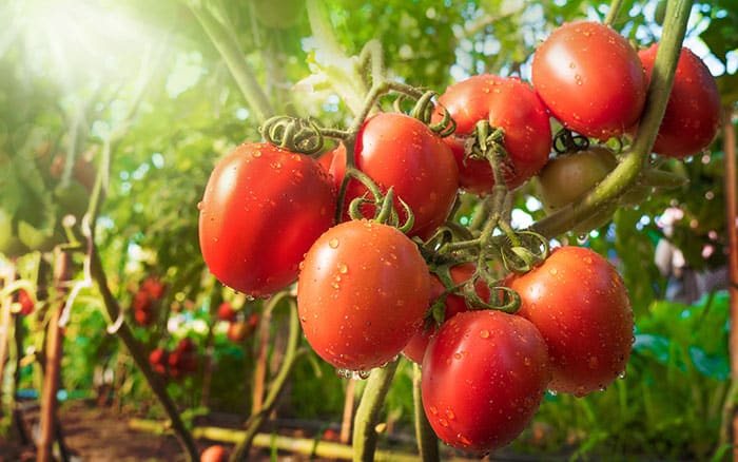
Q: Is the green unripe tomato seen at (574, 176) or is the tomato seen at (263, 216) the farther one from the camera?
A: The green unripe tomato.
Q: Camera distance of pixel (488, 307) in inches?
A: About 14.2in.
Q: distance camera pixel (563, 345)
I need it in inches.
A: About 14.4in.
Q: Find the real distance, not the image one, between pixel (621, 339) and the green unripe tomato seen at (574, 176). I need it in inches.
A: About 3.9in.
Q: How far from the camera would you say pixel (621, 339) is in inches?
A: About 14.6in.
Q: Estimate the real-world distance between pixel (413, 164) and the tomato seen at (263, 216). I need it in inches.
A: About 2.8in.
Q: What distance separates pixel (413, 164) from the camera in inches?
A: About 14.6in.
